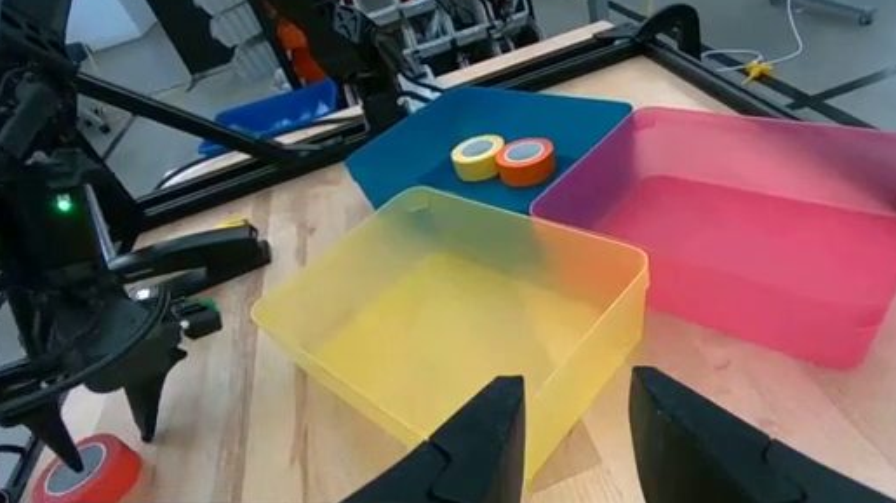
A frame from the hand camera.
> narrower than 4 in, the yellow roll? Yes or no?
yes
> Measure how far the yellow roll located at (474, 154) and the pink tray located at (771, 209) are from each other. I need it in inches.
approx. 12.3 in
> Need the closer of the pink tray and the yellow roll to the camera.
the pink tray
